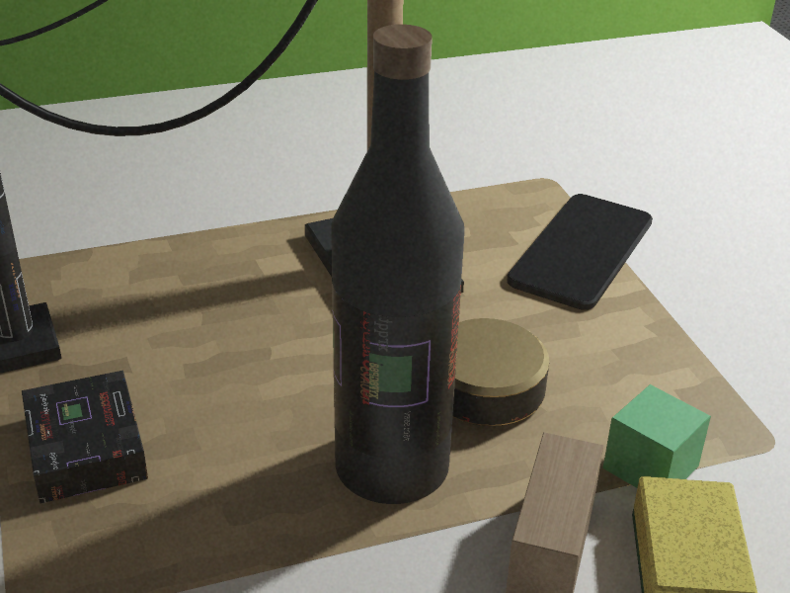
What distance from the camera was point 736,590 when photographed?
63.8 centimetres

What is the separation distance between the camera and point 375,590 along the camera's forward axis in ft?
2.218

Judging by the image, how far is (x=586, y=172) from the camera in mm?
1077

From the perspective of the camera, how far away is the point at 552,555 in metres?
0.638

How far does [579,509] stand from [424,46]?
278 millimetres

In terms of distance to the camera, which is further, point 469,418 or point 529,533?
point 469,418

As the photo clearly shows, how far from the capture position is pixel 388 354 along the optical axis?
659 millimetres

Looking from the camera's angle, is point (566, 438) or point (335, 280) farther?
point (566, 438)

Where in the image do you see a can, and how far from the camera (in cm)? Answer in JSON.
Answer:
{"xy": [498, 373], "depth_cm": 78.4}

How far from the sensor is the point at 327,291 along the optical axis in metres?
0.916

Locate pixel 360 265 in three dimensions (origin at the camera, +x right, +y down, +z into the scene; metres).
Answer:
(-0.019, -0.017, 0.629)

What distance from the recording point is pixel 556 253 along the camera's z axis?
951 millimetres

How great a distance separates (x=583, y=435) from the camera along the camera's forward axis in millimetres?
786

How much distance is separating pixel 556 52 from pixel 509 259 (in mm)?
423

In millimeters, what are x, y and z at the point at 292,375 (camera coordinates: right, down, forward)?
(-74, 57, 832)

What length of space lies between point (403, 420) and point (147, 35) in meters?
0.630

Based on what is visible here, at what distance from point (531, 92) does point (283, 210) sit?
0.342 m

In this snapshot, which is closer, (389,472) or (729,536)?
(729,536)
